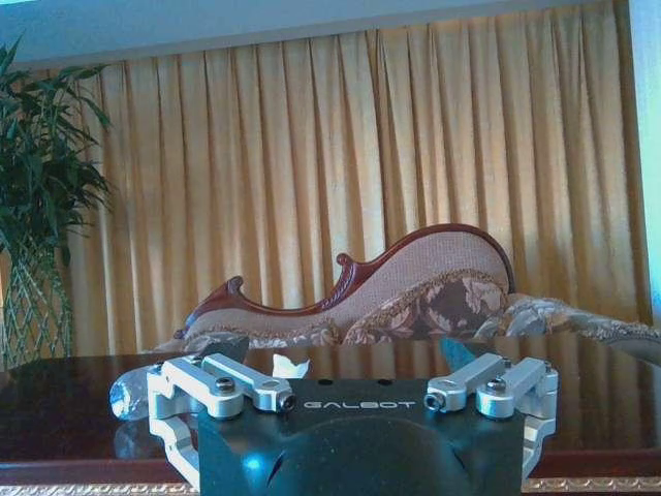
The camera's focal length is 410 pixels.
Compared with the spot at (132, 460), the spot at (395, 27) is farther from the lens by 209 cm.
The camera is separated from the spot at (615, 131) by 242 cm.
The spot at (103, 278) is more remote from the camera than the spot at (638, 395) by 220 cm.
Comparing the spot at (362, 364) and the spot at (303, 57), the smaller distance from the camera belongs to the spot at (362, 364).
